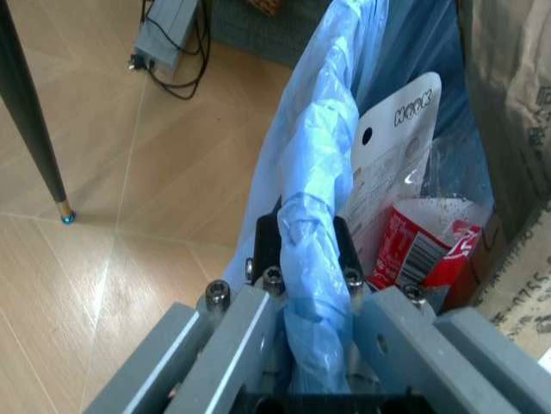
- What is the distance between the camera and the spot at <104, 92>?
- 93.3 cm
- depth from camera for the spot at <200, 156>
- 97.3 cm
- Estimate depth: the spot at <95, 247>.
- 80.9 cm
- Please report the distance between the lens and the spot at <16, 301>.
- 73.0 cm
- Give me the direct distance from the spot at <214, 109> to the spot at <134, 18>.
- 39.4 cm
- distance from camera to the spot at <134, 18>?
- 103.6 cm
